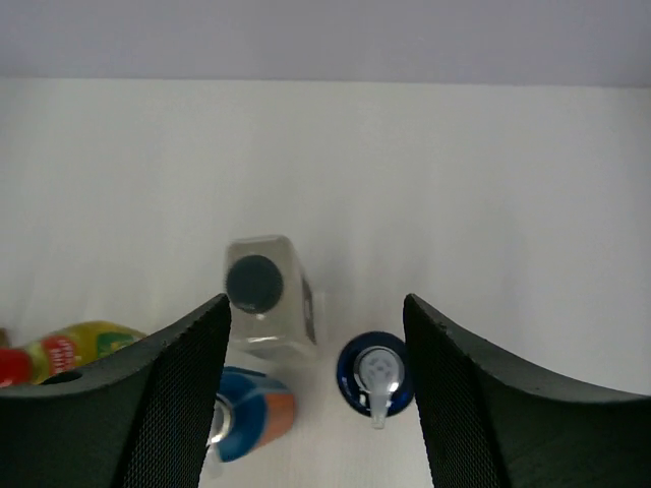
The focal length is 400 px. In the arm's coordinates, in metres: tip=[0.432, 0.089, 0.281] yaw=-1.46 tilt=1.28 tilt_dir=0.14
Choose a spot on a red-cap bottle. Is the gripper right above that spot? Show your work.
Red-cap bottle: at (14, 360)
Spot straight below the gripper: (334, 353)
Offset right in the image ≈ -0.179 m
Offset up in the image ≈ -0.011 m
Image right, in the arm's axes = (cos(yaw), sin(yaw)) = (cos(-1.46), sin(-1.46)) = (0.111, -0.994)
Image up, in the arm's axes = (-sin(yaw), cos(yaw)) = (0.994, 0.111)
Move = offset right * image right + offset up * image up = -0.179 * (0.111, -0.994) + (-0.011) * (0.994, 0.111) = (-0.031, 0.177) m
New position = tip + move = (0.432, 0.089) + (-0.031, 0.177) = (0.401, 0.266) m
Distance to move = sqrt((-0.031)^2 + 0.177^2) = 0.180 m
Lined up (within 0.02 m)? 0.180 >= 0.02, so no
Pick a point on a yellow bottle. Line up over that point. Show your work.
Yellow bottle: at (77, 345)
Spot straight below the gripper: (334, 353)
Offset right in the image ≈ -0.177 m
Offset up in the image ≈ 0.005 m
Image right, in the arm's axes = (cos(yaw), sin(yaw)) = (cos(-1.46), sin(-1.46)) = (0.111, -0.994)
Image up, in the arm's axes = (-sin(yaw), cos(yaw)) = (0.994, 0.111)
Move = offset right * image right + offset up * image up = -0.177 * (0.111, -0.994) + 0.005 * (0.994, 0.111) = (-0.015, 0.176) m
New position = tip + move = (0.432, 0.089) + (-0.015, 0.176) = (0.417, 0.265) m
Distance to move = sqrt((-0.015)^2 + 0.176^2) = 0.177 m
Lined up before the move (within 0.02 m)? 0.177 >= 0.02, so no
